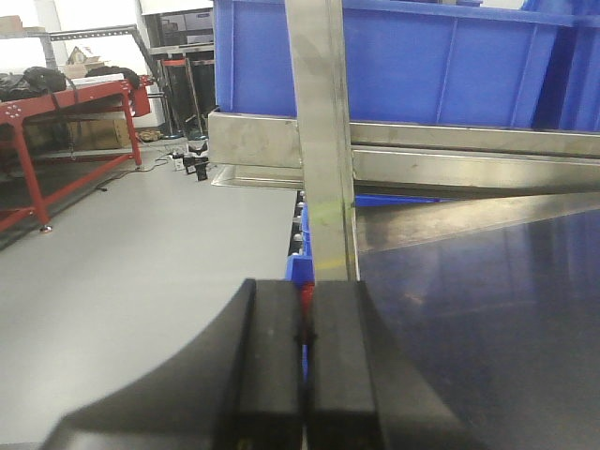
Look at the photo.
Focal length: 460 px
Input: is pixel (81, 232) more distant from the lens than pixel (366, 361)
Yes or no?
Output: yes
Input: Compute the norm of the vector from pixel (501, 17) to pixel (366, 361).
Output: 63.6 centimetres
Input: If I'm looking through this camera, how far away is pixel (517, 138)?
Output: 62.6 centimetres
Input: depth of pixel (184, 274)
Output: 223.8 centimetres
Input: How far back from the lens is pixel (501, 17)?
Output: 59.9 centimetres
